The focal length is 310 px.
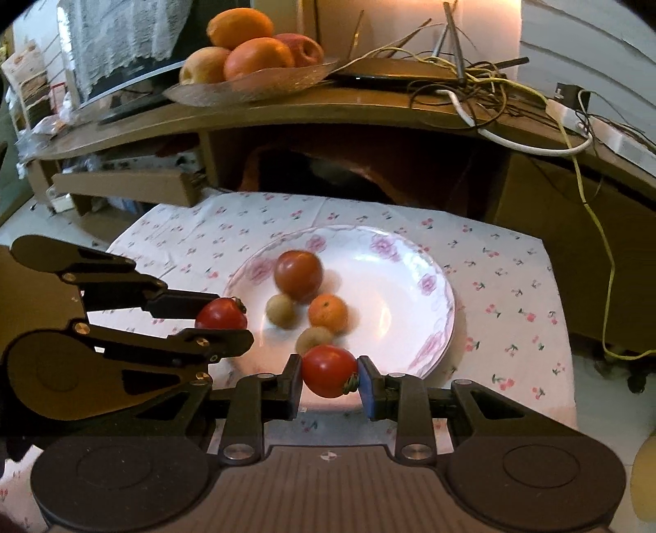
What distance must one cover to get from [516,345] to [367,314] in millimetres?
131

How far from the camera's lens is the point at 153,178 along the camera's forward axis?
40.2 cm

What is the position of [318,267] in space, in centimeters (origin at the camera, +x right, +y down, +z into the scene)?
(-0.9, -1.7, 24.9)

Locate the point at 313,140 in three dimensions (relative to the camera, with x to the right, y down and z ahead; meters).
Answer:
(-0.025, -0.224, 0.420)

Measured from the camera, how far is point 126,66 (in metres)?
0.491

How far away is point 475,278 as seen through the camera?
0.892 feet

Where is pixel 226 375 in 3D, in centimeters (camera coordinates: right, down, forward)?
(-8.2, 6.9, 22.6)

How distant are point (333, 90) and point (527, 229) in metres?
0.306

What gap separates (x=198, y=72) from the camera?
0.288 metres

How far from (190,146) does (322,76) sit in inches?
9.74

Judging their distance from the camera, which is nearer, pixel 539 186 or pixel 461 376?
pixel 461 376

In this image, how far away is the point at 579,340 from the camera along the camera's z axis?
49.6 centimetres

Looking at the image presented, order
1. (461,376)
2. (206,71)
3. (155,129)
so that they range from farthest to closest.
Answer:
(155,129), (206,71), (461,376)

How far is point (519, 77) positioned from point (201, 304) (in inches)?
25.52

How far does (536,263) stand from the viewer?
0.916 ft

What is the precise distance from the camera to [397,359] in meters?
0.214

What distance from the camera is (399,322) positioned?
237 mm

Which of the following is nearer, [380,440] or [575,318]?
[380,440]

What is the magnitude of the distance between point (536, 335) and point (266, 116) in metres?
0.362

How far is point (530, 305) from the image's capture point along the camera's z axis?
0.242 metres

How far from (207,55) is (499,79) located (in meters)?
0.378

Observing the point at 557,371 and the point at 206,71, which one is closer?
the point at 557,371

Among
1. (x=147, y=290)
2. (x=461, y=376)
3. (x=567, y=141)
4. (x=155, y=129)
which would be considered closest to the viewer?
(x=147, y=290)
